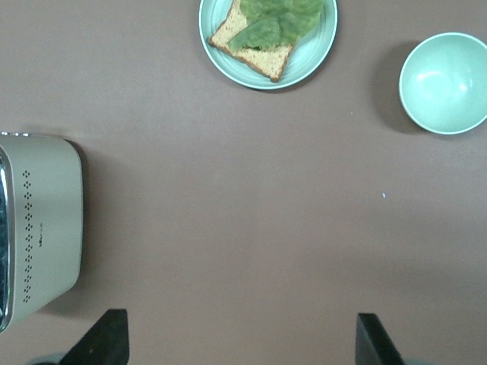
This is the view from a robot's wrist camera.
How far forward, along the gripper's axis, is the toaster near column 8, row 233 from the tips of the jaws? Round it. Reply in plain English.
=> Approx. 28 cm.
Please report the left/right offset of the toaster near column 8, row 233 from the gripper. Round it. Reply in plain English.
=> It's 29 cm left.
